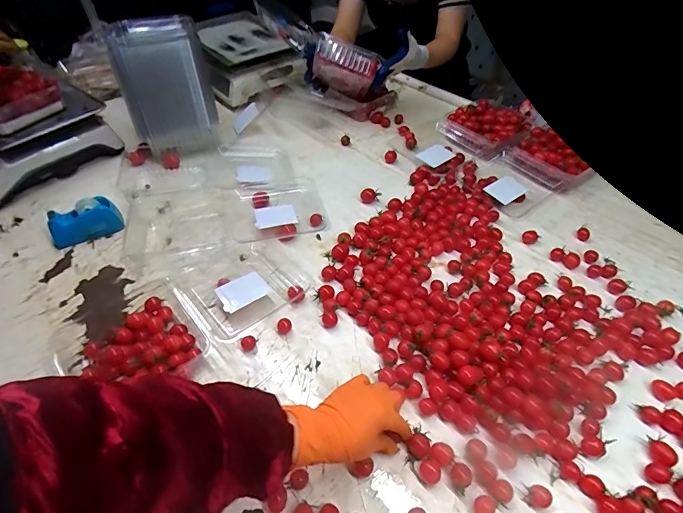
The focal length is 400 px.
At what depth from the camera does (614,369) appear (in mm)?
561

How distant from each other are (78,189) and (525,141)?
964 millimetres

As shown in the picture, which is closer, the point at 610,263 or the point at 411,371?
the point at 411,371

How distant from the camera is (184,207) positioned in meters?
0.785

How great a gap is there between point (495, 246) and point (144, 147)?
736 millimetres

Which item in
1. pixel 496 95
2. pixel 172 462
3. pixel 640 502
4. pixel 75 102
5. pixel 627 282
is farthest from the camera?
pixel 496 95

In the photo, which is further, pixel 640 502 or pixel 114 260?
pixel 114 260

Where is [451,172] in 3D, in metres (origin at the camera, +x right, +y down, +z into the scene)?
(0.232, -0.176, 0.848)

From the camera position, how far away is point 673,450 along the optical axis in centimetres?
48.4

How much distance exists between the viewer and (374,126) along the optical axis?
0.999m

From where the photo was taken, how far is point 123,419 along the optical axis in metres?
0.280

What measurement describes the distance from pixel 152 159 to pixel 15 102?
0.255 m

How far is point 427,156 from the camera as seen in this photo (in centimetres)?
90.6

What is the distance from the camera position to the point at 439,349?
0.561m

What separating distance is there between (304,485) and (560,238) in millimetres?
632

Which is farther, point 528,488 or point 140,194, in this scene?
point 140,194

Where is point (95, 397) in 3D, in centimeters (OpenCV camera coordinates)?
(-16.7, 9.6, 27.3)

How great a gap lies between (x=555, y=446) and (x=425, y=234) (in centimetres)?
38.6

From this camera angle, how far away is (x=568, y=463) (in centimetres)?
48.5

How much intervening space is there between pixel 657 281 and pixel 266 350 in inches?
26.46

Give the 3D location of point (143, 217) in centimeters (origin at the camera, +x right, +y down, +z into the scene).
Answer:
(-38.4, -7.6, 77.8)

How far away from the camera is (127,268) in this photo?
2.267 ft

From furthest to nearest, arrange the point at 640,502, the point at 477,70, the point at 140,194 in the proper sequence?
the point at 477,70
the point at 140,194
the point at 640,502
